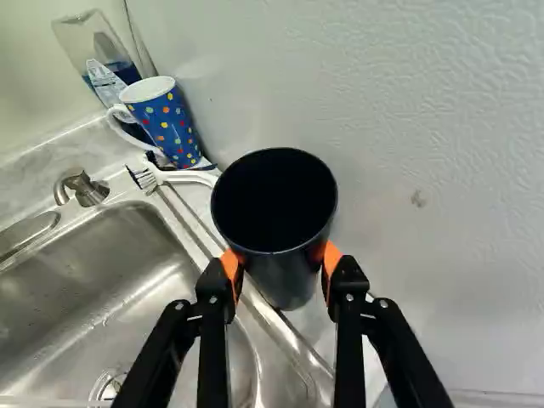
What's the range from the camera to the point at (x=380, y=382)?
Approximately 20.2 centimeters
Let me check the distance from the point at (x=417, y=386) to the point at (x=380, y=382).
Approximately 16.5 centimeters
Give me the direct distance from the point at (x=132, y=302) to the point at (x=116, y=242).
Approximately 15.4 centimeters
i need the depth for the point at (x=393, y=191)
Approximately 14.3 centimeters
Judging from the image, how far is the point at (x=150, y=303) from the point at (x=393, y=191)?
Approximately 53.9 centimeters
